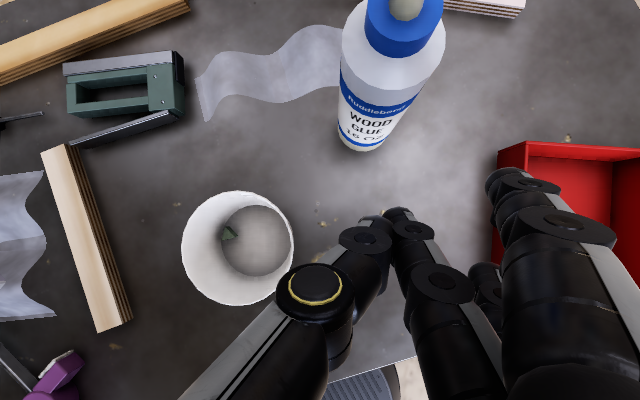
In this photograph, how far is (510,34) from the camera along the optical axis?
33.7 cm

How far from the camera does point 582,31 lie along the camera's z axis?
0.332 metres

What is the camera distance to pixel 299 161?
344 mm

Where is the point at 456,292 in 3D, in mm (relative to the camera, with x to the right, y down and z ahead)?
(50, 34, 95)

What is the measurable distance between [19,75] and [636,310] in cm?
60.7

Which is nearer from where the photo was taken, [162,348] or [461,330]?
[461,330]

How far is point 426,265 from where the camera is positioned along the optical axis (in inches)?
4.30

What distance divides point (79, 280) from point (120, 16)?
35.7 centimetres

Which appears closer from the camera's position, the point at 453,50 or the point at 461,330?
the point at 461,330

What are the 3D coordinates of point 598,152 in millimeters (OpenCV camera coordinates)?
(309, -53, 290)

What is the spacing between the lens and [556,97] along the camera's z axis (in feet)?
1.084

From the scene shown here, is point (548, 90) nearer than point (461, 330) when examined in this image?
No

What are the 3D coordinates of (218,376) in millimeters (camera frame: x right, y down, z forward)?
(-25, 44, 64)

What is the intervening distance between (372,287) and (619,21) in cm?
49.6

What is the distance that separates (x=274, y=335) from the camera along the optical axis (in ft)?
0.243

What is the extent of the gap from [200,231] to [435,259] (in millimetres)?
264

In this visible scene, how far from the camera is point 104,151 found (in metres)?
0.359

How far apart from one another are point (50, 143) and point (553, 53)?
2.239 feet

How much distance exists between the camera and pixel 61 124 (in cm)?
36.4

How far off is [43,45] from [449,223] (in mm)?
585

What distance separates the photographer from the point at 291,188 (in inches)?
13.51
